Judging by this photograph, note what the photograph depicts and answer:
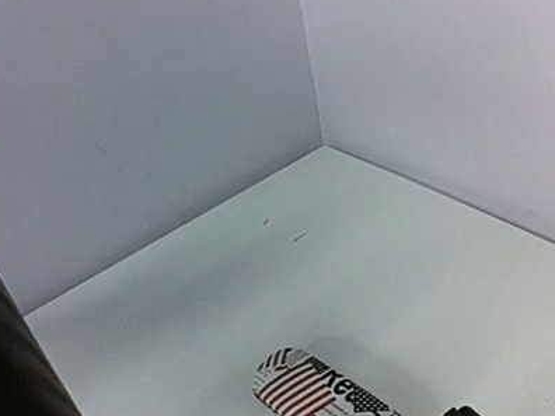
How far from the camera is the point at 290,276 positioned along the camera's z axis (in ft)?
1.85

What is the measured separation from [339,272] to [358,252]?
3.7cm

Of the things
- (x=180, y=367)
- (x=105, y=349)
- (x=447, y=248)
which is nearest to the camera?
(x=180, y=367)

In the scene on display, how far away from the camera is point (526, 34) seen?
1.458 ft

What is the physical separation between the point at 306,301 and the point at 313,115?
0.38 meters

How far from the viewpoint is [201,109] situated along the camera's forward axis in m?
0.66

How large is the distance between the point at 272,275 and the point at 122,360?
0.20 meters

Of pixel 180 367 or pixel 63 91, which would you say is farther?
pixel 63 91

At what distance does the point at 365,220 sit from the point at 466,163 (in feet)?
0.51

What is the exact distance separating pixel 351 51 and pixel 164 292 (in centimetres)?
42.2

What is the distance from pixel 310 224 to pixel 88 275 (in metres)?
0.31

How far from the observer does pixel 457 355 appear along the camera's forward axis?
1.400ft

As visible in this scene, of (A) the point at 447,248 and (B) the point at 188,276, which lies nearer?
(A) the point at 447,248

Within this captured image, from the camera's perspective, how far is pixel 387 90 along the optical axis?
65.3 cm

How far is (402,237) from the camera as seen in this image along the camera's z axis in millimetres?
583

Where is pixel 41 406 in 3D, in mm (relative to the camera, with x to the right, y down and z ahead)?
(-42, 36, 75)

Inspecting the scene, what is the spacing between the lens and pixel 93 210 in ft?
1.98

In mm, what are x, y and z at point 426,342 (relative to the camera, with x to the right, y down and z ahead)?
(147, 133, 448)

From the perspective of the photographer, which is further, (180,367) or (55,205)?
(55,205)

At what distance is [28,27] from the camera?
0.47 m

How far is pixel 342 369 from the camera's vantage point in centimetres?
44.4

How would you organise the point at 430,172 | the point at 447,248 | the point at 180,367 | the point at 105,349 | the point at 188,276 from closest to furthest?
1. the point at 180,367
2. the point at 105,349
3. the point at 447,248
4. the point at 188,276
5. the point at 430,172

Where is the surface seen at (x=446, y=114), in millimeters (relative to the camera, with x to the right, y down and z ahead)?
(218, -120, 589)
